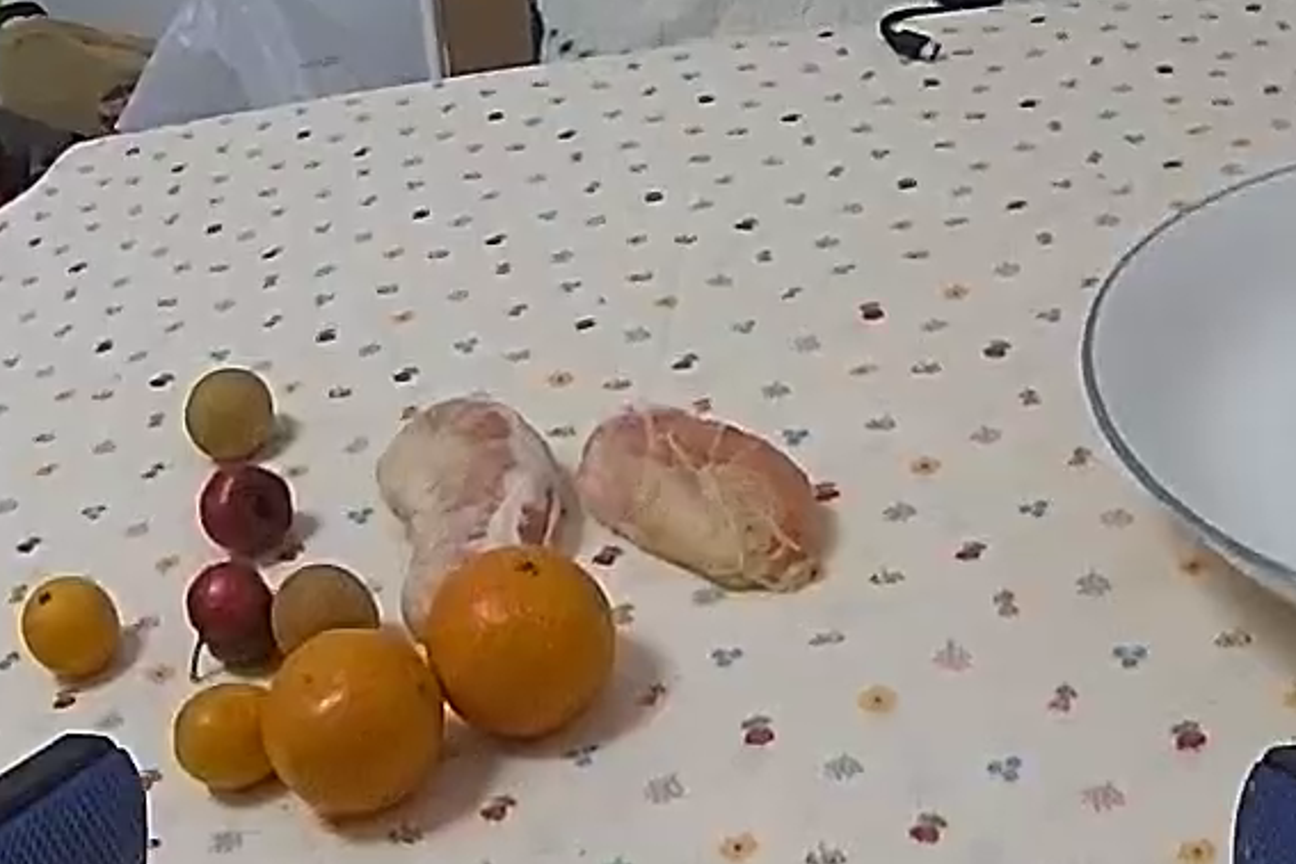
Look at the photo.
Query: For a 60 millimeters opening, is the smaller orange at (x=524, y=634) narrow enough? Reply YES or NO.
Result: YES.
